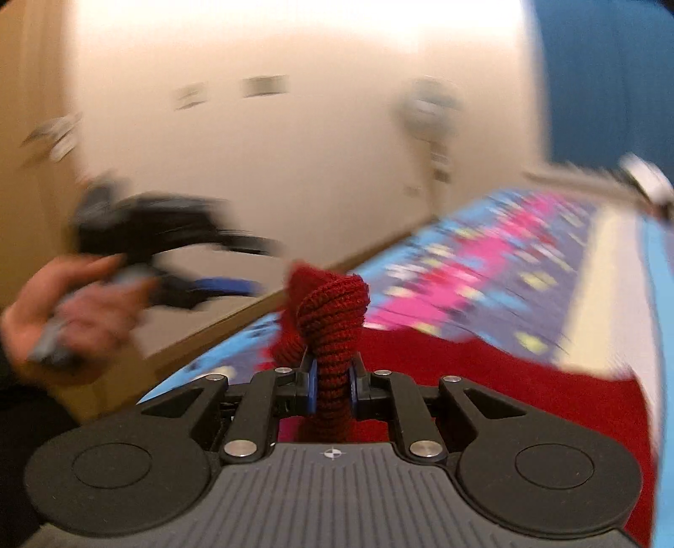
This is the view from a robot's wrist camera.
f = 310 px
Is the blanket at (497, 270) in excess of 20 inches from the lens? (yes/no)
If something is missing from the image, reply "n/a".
Yes
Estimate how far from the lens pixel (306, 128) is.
Looks like 57.2 inches.
